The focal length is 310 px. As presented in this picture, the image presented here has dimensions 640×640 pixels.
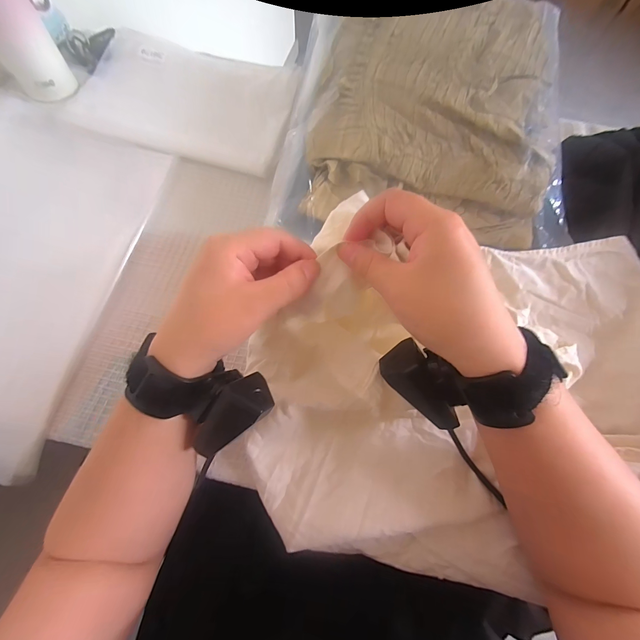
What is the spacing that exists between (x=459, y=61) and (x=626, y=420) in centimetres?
40.4

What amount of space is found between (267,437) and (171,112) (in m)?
0.472

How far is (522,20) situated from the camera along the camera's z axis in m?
0.373

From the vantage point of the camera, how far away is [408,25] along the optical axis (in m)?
0.352

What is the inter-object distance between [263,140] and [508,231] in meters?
0.337

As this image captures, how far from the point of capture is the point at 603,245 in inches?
11.79

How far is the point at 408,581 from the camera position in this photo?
1.250ft

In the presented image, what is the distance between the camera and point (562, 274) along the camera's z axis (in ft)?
0.972

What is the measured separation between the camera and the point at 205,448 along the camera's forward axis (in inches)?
8.66

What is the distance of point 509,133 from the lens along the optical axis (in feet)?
1.017

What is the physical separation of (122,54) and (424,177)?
50.8 cm

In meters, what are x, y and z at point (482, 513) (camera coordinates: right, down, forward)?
(0.140, 0.166, 0.262)

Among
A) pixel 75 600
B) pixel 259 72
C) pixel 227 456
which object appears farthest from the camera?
pixel 259 72

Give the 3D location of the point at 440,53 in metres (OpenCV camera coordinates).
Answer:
(0.135, -0.298, 0.341)

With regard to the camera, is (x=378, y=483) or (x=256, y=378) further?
(x=378, y=483)

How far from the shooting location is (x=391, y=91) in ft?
1.068

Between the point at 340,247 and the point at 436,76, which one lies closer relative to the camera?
the point at 340,247

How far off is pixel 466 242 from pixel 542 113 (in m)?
0.308

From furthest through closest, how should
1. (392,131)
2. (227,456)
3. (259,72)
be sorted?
(259,72) > (392,131) > (227,456)

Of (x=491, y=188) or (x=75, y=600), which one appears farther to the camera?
(x=491, y=188)

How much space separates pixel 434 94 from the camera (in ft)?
1.051

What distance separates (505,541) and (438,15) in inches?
21.91

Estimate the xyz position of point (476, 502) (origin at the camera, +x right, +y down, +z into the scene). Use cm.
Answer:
(13.4, 15.7, 26.3)
